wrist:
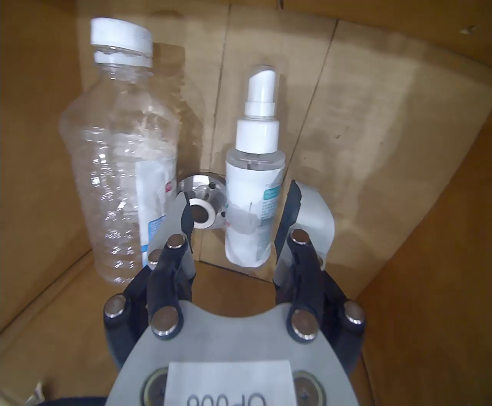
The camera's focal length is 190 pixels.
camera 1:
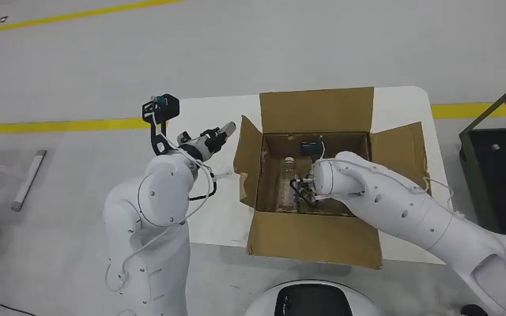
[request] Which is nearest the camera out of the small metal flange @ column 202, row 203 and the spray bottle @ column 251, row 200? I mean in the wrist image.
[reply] The spray bottle is closer.
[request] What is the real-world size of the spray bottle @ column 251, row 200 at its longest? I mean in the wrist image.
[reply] I make the spray bottle @ column 251, row 200 about 13.1cm.
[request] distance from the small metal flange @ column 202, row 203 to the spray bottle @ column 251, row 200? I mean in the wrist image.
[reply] About 4.3cm apart.
